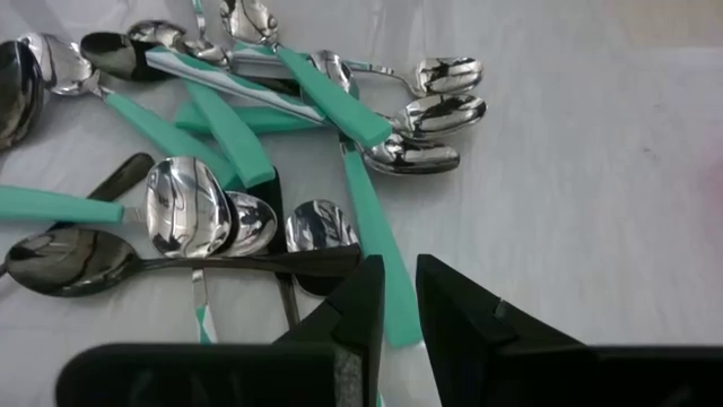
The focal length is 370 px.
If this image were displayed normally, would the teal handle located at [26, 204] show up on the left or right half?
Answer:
Left.
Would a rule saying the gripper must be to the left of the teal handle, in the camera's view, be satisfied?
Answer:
No.
